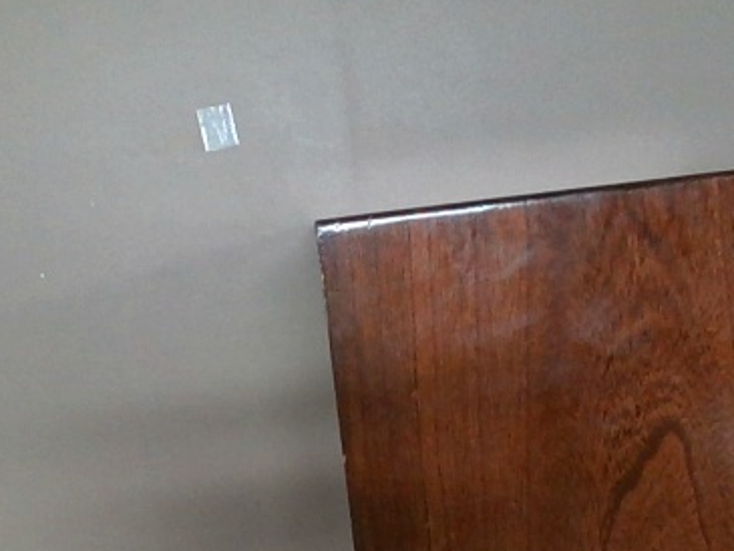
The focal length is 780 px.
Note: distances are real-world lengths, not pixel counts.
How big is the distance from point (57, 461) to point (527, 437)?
36.9 cm

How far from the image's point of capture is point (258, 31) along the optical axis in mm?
558

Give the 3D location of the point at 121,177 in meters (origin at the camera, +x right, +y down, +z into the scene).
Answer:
(-0.176, -0.069, 0.555)

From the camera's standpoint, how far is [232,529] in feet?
1.884

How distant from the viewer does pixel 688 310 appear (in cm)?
37.5

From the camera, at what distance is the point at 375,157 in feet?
1.866

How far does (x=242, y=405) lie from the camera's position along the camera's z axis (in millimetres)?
570

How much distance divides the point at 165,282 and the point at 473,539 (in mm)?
300

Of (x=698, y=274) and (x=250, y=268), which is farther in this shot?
(x=250, y=268)

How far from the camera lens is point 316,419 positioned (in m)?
0.575

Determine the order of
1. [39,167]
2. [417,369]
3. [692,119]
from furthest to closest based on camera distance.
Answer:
[692,119] → [39,167] → [417,369]

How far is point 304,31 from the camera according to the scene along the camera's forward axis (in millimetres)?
560

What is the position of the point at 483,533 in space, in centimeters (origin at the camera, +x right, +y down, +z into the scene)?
(5.7, 12.6, 37.4)

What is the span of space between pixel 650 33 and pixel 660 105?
0.163ft

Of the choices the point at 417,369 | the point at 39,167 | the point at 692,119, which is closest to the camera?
the point at 417,369

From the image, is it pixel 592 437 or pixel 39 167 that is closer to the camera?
pixel 592 437

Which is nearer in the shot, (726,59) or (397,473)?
(397,473)

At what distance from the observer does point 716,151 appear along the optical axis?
0.588m

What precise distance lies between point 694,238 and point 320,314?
0.274 meters

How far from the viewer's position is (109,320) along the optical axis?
56.0cm

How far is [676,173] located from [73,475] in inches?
19.52

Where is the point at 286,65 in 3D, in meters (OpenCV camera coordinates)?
(-0.057, -0.145, 0.561)

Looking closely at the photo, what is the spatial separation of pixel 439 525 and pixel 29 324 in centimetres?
34.9
